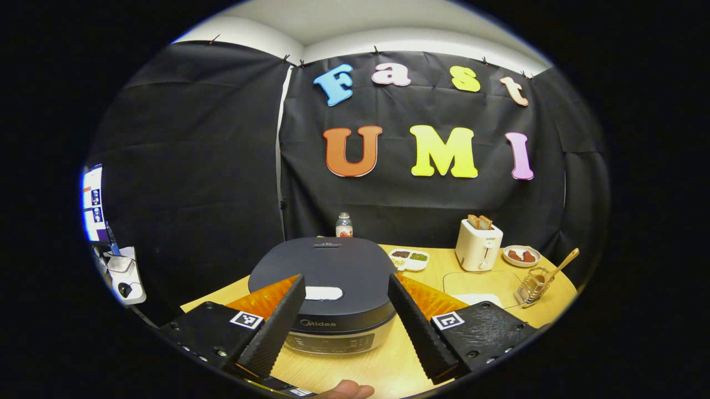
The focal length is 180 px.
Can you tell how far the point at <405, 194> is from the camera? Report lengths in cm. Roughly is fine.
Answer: 81 centimeters
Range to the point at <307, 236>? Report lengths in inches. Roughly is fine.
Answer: 39 inches
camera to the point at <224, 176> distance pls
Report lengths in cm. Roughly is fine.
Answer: 69 centimeters
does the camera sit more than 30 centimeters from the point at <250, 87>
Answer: yes
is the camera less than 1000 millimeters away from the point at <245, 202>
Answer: yes
